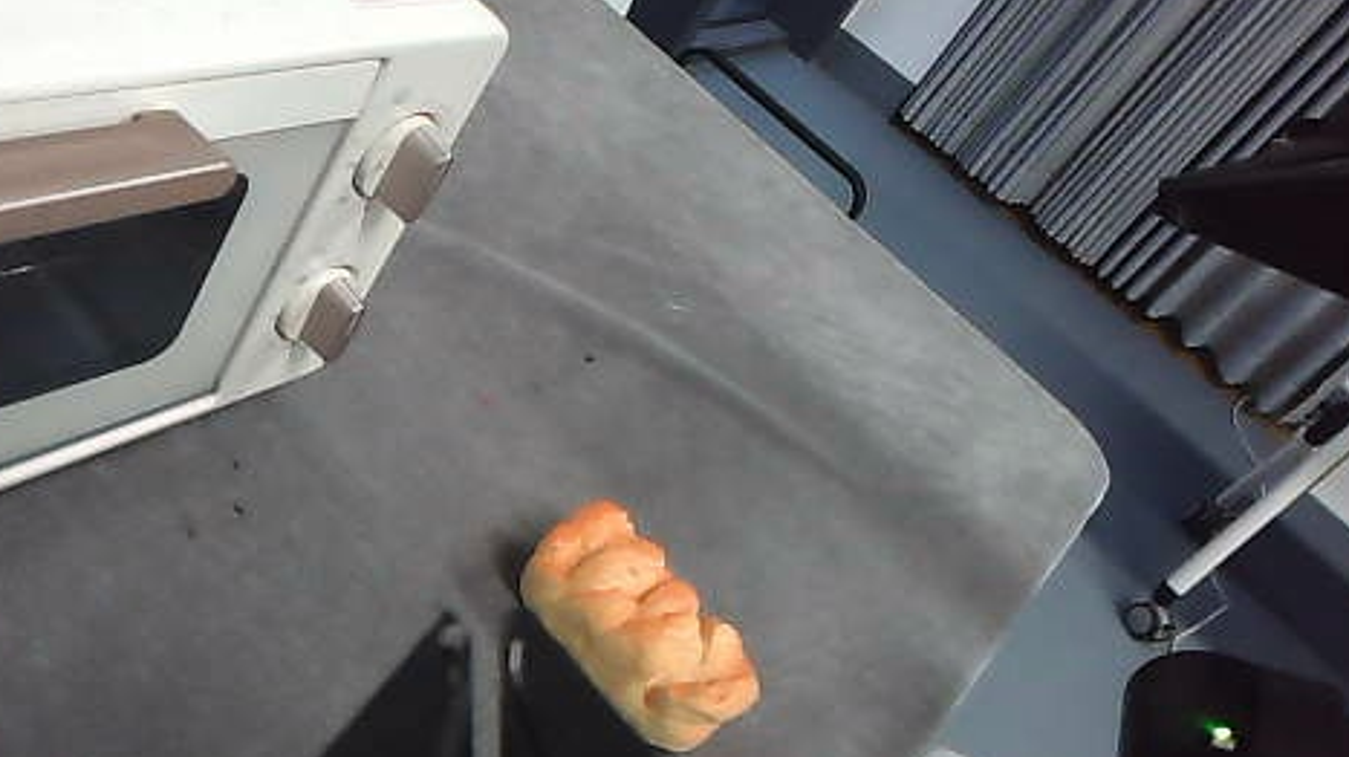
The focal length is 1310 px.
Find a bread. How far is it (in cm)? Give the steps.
Pixel: (674, 665)
Endpoints: (549, 532), (724, 721)
Size in the image = √((724 − 549)² + (721 − 532)²) = 258 px
Physical size ≈ 10.2 cm
Distance = focal length × physical size / size in the image = 1310 × 10.2 / 258 = 51.8 cm
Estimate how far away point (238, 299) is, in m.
0.463
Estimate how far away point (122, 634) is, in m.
0.455
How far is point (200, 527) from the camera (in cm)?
50.5
